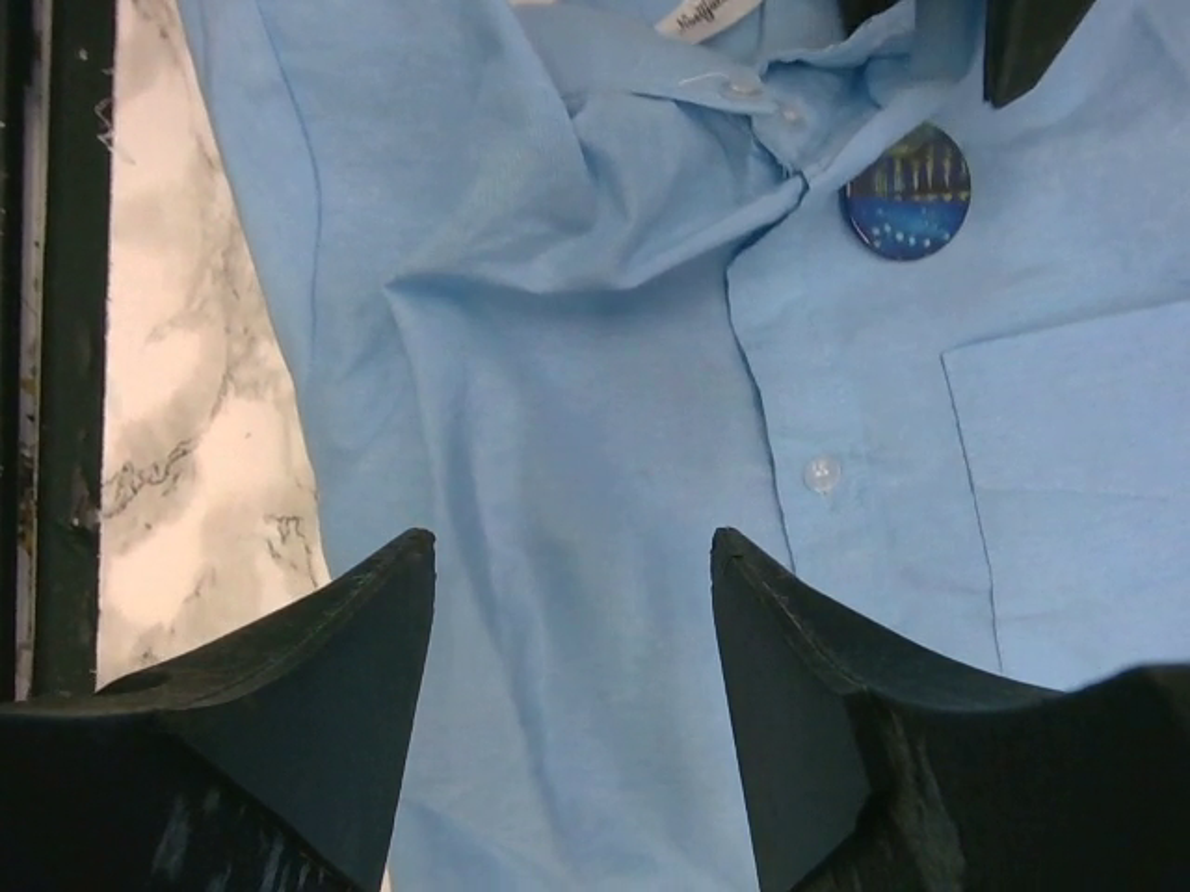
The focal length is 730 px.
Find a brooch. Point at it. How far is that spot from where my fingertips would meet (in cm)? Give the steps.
Where the fingertips would meet: pixel (570, 546), depth ~ 14.9 cm
Brooch: pixel (906, 192), depth ~ 23.2 cm
Forward = object depth - fingertip depth = 23.2 - 14.9 = 8.3 cm
Right of the fingertips ~ 10.4 cm
Down from the fingertips ~ -10.2 cm
Total distance = sqrt(forward**2 + right**2 + down**2) = sqrt(8.3**2 + 10.4**2 + (-10.2)**2) = 16.8 cm
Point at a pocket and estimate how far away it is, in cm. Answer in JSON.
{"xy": [1081, 482], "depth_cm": 22.8}
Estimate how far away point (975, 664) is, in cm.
23.6
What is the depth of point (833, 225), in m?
0.23
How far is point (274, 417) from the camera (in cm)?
25.9
